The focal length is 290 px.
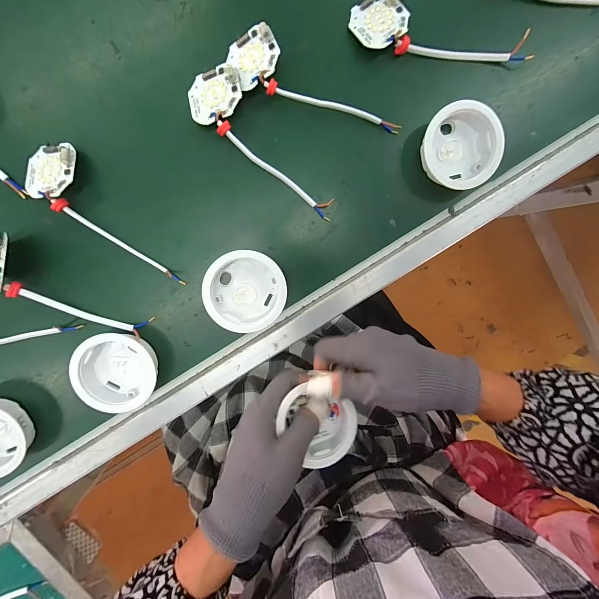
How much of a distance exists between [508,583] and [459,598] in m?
0.029

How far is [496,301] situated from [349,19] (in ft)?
3.703

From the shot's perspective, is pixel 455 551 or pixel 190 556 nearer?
pixel 455 551

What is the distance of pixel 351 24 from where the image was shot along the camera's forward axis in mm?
252

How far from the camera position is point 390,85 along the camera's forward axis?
264 millimetres

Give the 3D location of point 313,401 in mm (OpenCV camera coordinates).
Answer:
(13, 94, 275)

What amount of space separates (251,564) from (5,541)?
259 millimetres

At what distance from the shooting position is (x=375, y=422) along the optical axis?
342mm

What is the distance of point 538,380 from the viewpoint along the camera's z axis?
250mm

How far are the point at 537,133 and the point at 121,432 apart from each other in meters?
0.500

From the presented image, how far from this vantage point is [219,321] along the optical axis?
10.33 inches

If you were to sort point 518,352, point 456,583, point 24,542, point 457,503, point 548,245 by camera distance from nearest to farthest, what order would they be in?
1. point 456,583
2. point 457,503
3. point 24,542
4. point 548,245
5. point 518,352

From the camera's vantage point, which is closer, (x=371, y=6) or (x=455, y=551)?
(x=455, y=551)

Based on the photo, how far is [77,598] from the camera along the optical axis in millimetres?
334

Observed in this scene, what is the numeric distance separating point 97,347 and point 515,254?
4.016 feet

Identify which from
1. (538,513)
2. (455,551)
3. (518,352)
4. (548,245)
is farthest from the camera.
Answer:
(518,352)

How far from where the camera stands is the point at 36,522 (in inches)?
12.74

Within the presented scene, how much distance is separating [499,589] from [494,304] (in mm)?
1149

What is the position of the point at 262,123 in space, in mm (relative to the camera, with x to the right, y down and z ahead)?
(-34, -159, 260)

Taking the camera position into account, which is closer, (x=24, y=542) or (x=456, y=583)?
(x=456, y=583)

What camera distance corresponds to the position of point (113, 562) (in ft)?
1.233

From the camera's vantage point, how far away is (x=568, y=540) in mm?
201

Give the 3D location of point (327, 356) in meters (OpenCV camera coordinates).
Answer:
(0.026, 0.052, 0.275)
